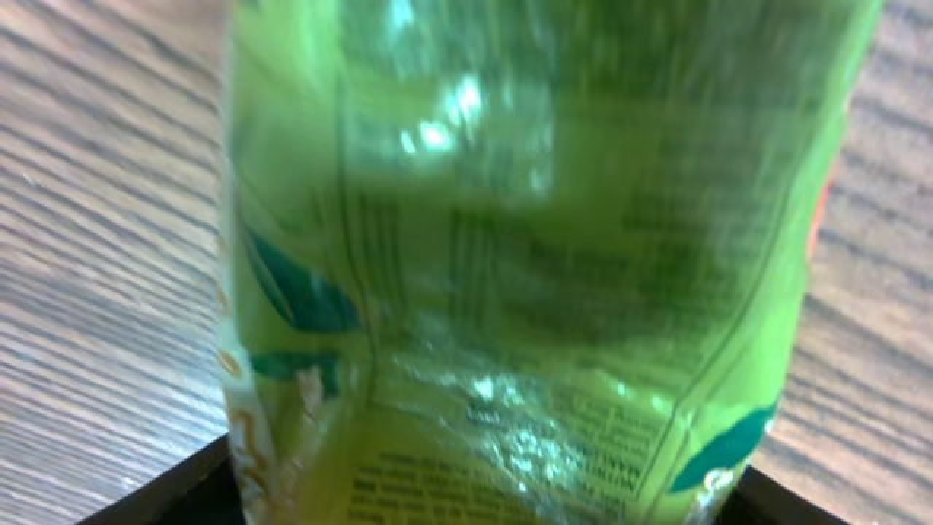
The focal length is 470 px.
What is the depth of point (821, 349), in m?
0.096
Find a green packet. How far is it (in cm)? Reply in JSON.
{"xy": [529, 168], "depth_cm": 8.0}
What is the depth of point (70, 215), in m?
0.089
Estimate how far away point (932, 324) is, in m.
0.094
